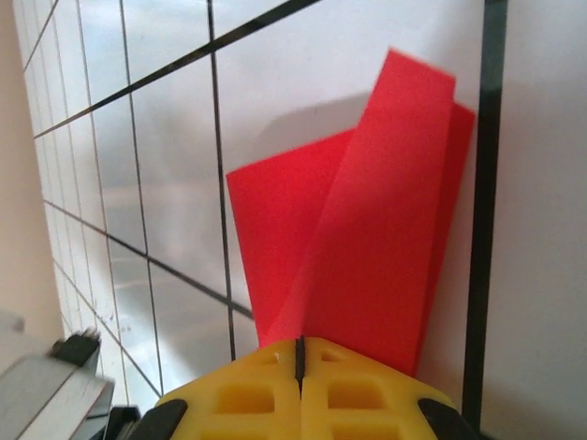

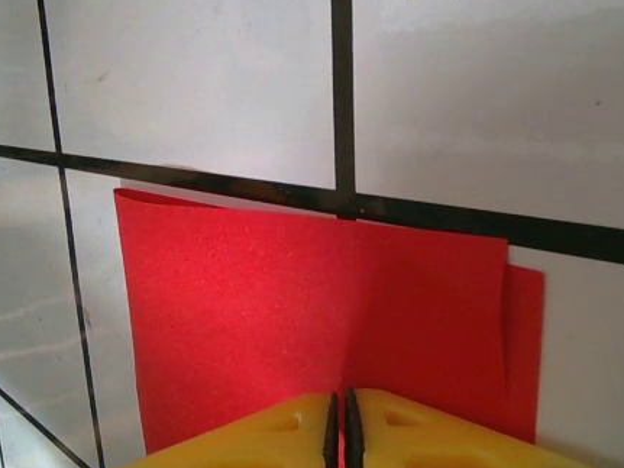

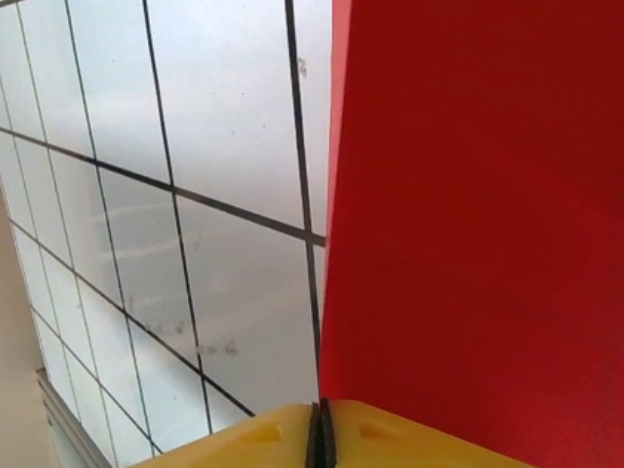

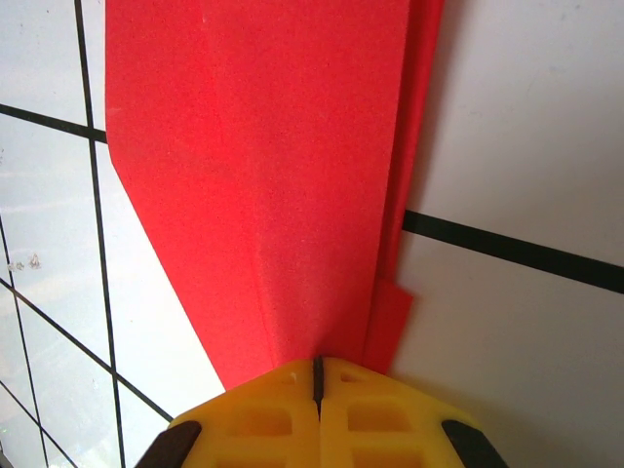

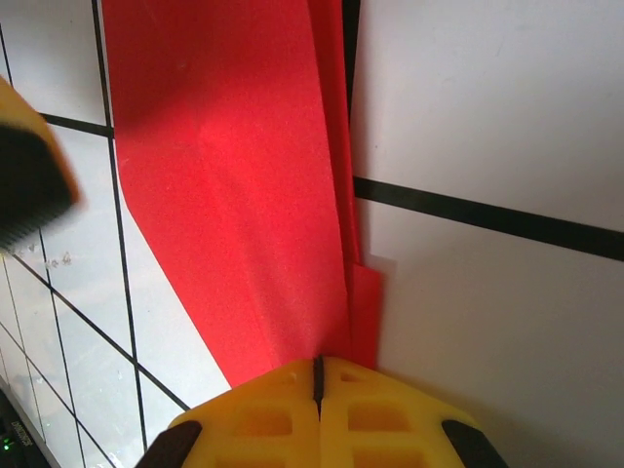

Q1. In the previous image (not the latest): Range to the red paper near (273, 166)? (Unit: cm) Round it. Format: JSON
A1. {"estimate_cm": 8}

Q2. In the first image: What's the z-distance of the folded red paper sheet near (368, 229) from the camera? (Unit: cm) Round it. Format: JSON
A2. {"estimate_cm": 7}

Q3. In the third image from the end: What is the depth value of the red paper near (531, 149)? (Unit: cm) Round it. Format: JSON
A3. {"estimate_cm": 12}

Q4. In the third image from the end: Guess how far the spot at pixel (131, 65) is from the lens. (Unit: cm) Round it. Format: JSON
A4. {"estimate_cm": 27}

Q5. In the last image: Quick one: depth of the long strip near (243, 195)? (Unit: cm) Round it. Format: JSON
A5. {"estimate_cm": 9}

